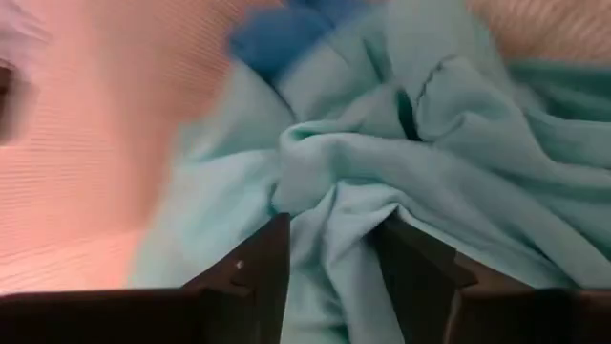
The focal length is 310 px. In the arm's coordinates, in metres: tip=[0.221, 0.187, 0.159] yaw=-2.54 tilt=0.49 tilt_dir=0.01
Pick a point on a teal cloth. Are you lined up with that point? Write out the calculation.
Teal cloth: at (329, 191)
Going straight down, the gripper lands at: (339, 225)
Error right in the picture ≈ -0.004 m
Error up in the picture ≈ 0.011 m
Picture right, in the arm's axes = (cos(yaw), sin(yaw)) = (cos(-2.54), sin(-2.54)) = (-0.824, -0.566)
Picture up, in the arm's axes = (-sin(yaw), cos(yaw)) = (0.566, -0.824)
Move = error right × picture right + error up × picture up = -0.004 × (-0.824, -0.566) + 0.011 × (0.566, -0.824) = (0.010, -0.007) m
Target = tip + move = (0.221, 0.187) + (0.010, -0.007) = (0.231, 0.180) m
Distance to move = √(0.010² + (-0.007)²) = 0.012 m
Lined up (within 0.02 m)? 0.012 < 0.02, so yes
